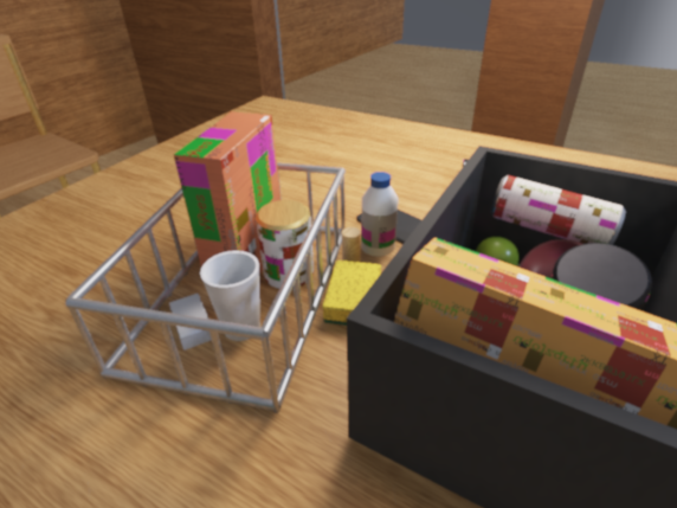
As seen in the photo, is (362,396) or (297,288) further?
(297,288)

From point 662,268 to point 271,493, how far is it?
1.683 feet

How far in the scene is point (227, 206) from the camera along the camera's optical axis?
0.555 m

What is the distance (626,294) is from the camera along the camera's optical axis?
434mm

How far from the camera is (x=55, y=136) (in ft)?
6.105

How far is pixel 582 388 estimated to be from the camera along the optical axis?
1.080ft

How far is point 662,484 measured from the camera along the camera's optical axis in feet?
0.969

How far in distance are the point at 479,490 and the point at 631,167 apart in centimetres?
80.6

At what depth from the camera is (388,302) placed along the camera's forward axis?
408 millimetres

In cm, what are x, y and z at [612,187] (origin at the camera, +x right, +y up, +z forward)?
(33.4, 8.1, 55.9)

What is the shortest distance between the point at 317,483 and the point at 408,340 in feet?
0.616

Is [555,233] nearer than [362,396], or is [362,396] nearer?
[362,396]

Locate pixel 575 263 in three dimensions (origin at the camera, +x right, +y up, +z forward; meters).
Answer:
(0.242, -0.010, 0.469)

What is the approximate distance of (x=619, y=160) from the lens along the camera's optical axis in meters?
0.958

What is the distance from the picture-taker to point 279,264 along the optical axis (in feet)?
2.030

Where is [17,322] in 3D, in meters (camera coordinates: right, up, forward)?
(-0.437, -0.093, 0.607)

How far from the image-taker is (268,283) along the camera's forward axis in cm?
66.2

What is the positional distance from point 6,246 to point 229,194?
477mm

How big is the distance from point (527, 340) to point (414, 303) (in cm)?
8.7

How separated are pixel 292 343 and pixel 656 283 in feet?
1.476
